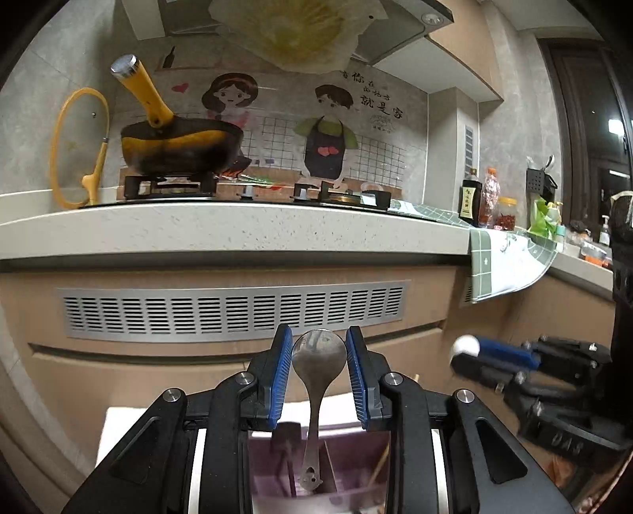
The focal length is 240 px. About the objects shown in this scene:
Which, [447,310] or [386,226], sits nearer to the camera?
[386,226]

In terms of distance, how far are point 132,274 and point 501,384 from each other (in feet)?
1.221

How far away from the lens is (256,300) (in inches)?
12.37

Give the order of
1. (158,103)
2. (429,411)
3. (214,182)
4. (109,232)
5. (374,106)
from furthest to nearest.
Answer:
(374,106) → (214,182) → (158,103) → (109,232) → (429,411)

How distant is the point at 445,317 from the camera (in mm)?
492

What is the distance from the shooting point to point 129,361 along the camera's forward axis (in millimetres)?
273

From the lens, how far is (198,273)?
0.276 meters

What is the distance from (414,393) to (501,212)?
106.9 cm

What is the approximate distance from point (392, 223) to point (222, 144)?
0.359 m

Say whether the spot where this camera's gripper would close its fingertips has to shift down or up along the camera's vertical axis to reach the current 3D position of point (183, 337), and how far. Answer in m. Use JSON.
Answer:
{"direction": "down", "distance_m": 0.061}

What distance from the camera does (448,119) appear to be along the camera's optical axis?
33.60 inches

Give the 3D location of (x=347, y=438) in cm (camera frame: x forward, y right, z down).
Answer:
(22.9, 3.5, 19.7)

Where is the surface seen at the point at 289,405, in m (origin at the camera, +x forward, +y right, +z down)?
(0.381, -0.049, 0.246)

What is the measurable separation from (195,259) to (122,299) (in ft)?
0.396

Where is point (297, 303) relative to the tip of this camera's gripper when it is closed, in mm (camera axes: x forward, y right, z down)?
(208, -28, 16)

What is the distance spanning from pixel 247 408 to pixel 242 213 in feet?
0.729

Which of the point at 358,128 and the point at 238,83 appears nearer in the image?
the point at 238,83

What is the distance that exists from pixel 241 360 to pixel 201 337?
0.079 meters

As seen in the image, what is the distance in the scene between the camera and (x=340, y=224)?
0.303m

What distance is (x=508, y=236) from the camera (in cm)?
48.9

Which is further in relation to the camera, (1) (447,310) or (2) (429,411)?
(1) (447,310)

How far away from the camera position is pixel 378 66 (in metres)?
0.773

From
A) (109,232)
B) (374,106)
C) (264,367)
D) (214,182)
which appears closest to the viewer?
(264,367)

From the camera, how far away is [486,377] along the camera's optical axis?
107 mm

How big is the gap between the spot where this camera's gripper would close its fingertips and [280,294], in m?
0.201

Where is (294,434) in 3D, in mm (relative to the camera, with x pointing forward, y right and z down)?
(209, -24, 174)

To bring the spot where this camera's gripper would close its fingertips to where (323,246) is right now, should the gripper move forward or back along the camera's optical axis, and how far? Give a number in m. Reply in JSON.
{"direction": "forward", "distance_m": 0.173}
